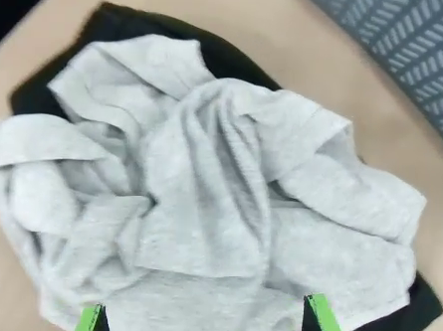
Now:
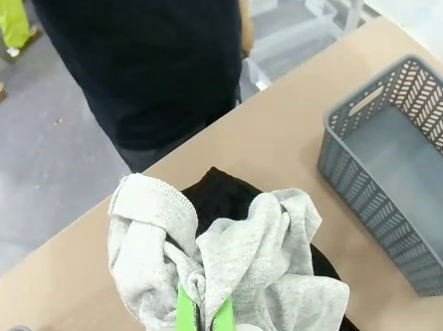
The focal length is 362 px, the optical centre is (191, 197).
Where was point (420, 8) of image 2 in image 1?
out of view
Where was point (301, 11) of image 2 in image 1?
out of view
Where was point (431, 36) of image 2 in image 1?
out of view
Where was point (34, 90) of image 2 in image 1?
out of view
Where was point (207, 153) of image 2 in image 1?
out of view
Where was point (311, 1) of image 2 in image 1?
out of view
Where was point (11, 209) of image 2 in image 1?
out of view
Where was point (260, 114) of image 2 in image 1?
out of view
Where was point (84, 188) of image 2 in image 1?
out of view
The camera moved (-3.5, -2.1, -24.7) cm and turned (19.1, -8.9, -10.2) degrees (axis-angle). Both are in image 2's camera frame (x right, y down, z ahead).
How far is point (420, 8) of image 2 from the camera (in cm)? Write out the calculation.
In image 1: out of view, so can't triangulate
Estimated depth ≈ 134.8 cm
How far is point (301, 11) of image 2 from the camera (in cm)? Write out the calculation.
In image 1: out of view, so can't triangulate
Estimated depth ≈ 175.9 cm
